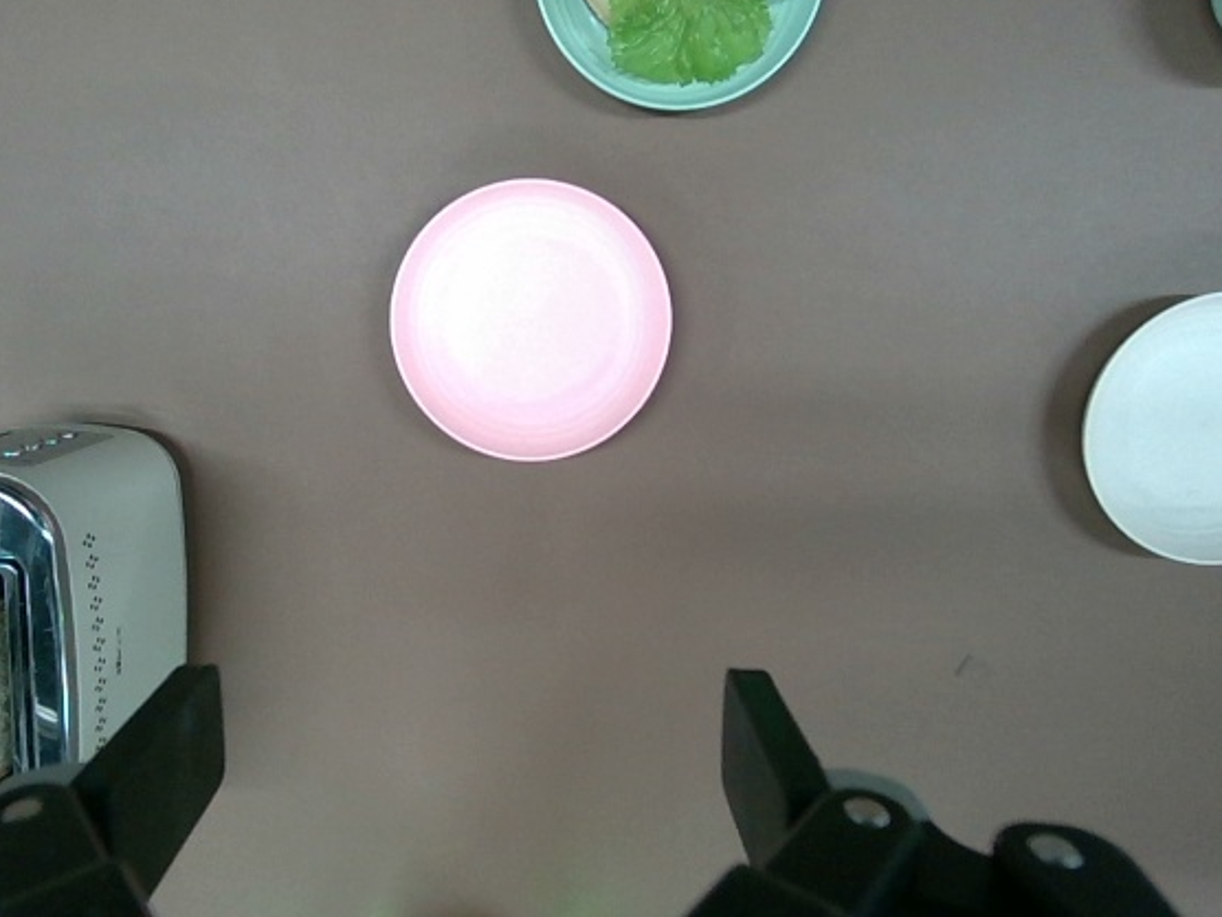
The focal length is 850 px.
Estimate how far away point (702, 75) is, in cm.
60.0
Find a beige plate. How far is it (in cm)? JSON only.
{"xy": [1161, 429], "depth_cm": 61.0}
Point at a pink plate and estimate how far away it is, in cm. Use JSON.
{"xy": [532, 317], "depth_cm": 63.0}
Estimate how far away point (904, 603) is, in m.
0.655
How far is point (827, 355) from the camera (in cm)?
63.2
